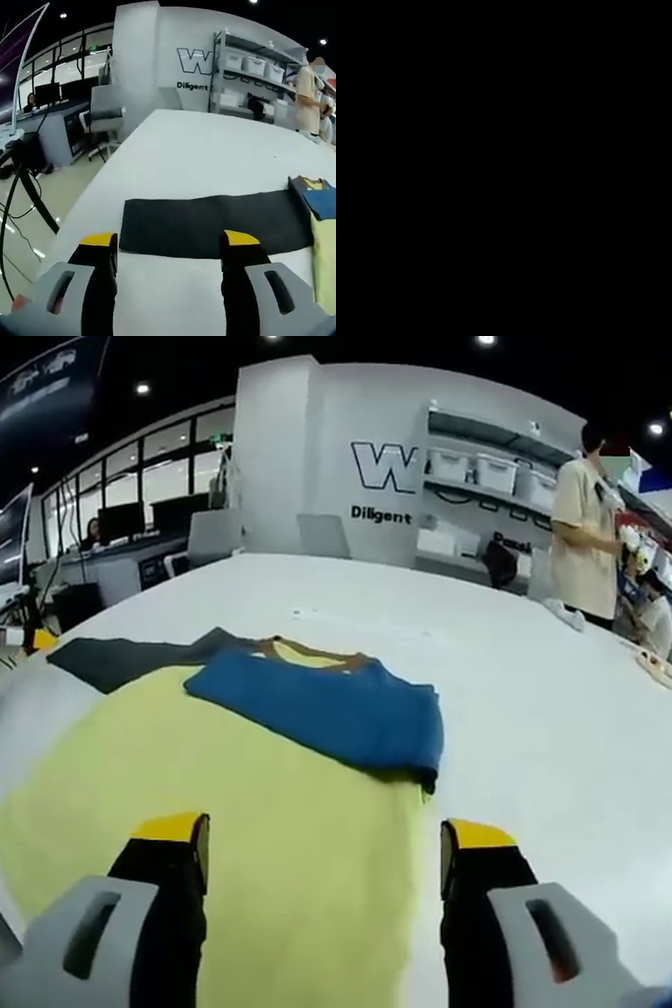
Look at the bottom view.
Can you tell if the spot at pixel x=242, y=494 is closer to the camera than the white table at x=549, y=700? -> no
Can you tell if the spot at pixel x=401, y=569 is closer to the camera than the spot at pixel x=251, y=850? -> no
Can you tell if the spot at pixel x=289, y=806 is closer to the camera than the spot at pixel x=241, y=675? -> yes
Can you tell if the spot at pixel x=252, y=526 is closer to the camera than the spot at pixel x=408, y=796? -> no
Could you tell me how far apart the white table at x=549, y=700 and the spot at pixel x=408, y=796 really are? -> 295 millimetres
